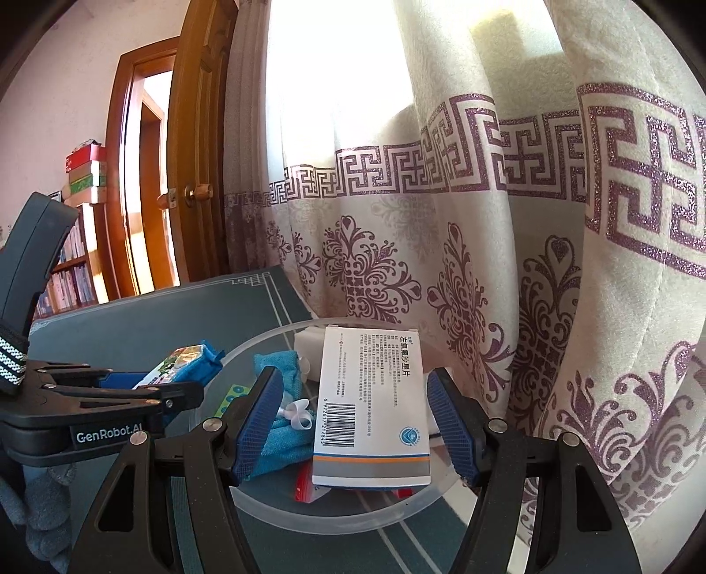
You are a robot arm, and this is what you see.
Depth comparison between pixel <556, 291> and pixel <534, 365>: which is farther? pixel <534, 365>
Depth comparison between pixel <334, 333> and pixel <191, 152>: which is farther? pixel <191, 152>
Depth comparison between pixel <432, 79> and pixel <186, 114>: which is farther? pixel <186, 114>
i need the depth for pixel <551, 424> 8.2cm
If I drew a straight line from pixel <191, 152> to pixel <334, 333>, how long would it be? 78.8cm
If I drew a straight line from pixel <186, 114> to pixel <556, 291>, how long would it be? 89.0cm
